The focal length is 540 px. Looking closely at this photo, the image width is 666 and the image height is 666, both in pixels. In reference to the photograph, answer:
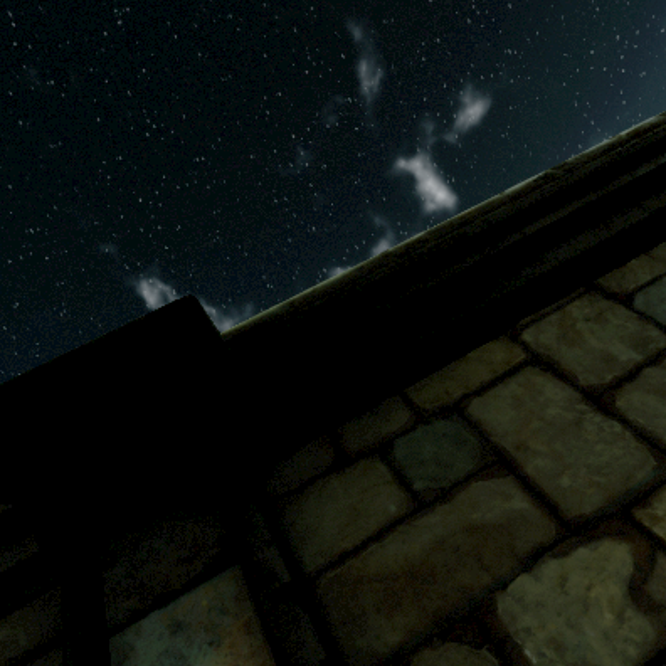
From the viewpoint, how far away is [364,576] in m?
1.29

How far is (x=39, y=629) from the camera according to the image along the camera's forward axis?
1.50 meters

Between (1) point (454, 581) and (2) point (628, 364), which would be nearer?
(1) point (454, 581)

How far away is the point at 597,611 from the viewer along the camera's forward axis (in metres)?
1.03

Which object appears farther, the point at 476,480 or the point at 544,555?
the point at 476,480

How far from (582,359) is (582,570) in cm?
71

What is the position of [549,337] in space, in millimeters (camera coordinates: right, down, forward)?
(730, 17, 1730)

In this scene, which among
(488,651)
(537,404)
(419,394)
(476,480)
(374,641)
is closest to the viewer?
(488,651)

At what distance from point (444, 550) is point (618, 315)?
101 cm

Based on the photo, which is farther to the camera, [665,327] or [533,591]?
[665,327]

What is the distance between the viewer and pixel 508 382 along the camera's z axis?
1.63 metres

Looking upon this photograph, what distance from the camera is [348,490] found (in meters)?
1.51

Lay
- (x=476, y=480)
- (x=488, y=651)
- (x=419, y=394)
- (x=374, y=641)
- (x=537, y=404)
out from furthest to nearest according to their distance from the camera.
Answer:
(x=419, y=394)
(x=537, y=404)
(x=476, y=480)
(x=374, y=641)
(x=488, y=651)

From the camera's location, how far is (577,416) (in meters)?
1.45

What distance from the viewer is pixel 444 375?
5.75ft

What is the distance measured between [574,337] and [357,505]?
0.90 m

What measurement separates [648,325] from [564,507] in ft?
2.42

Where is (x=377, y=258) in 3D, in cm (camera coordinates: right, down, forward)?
(17, -26, 196)

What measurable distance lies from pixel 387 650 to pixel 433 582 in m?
0.18

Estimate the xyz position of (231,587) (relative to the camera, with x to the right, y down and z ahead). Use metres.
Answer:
(-0.23, 0.59, 1.23)

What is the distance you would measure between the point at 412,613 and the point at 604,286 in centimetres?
132

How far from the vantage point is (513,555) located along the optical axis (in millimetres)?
1200

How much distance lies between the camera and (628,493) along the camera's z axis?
4.00ft
